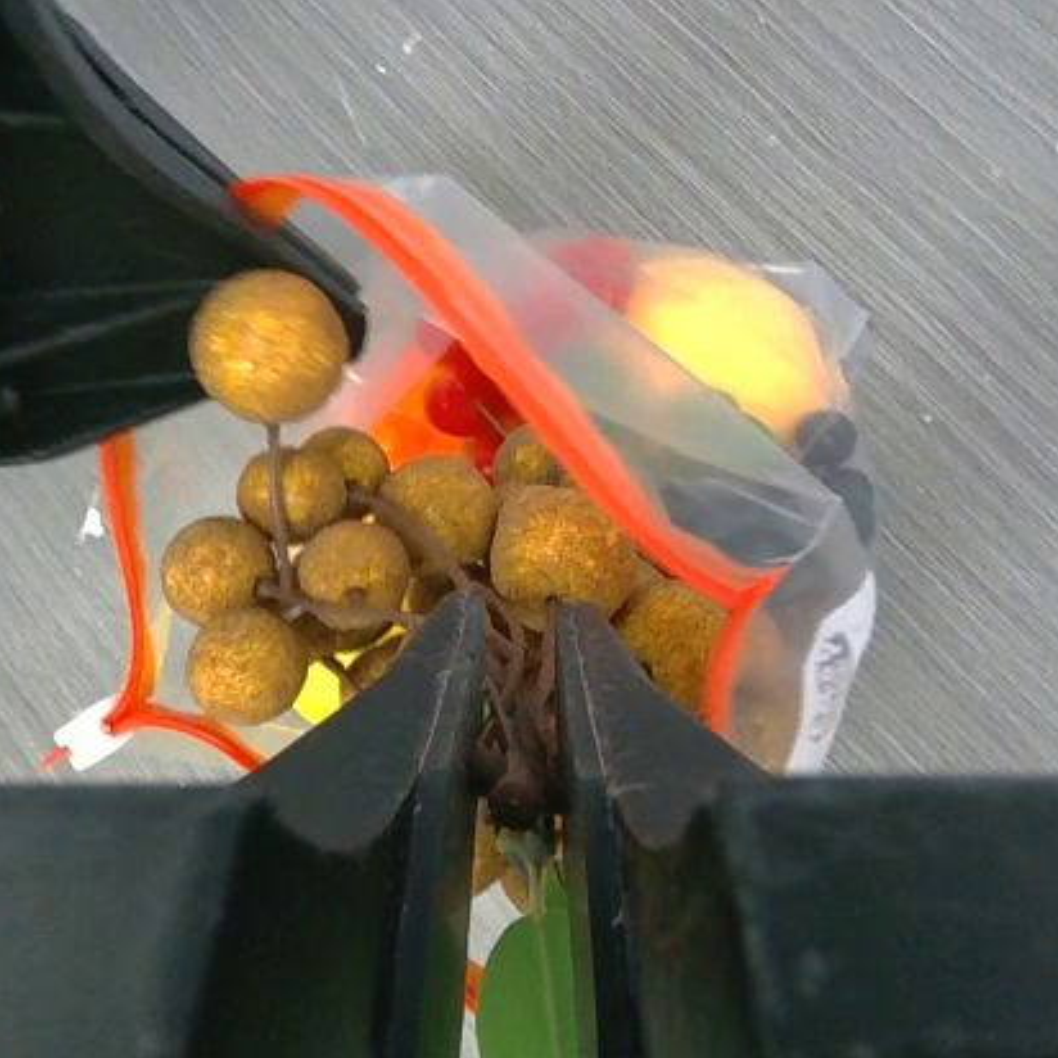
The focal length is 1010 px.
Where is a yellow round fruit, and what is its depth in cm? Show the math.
Pixel: (270, 345)
Edges: (212, 290), (323, 401)
Size in pixels = sqrt((323 - 212)^2 + (401 - 290)^2) = 157 px
Actual size: about 2.7 cm
Distance = focal length * actual size / size in pixels = 1010 * 2.7 / 157 = 17.4 cm
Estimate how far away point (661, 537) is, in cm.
18.7
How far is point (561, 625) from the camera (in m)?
0.130
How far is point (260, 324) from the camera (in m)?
0.171
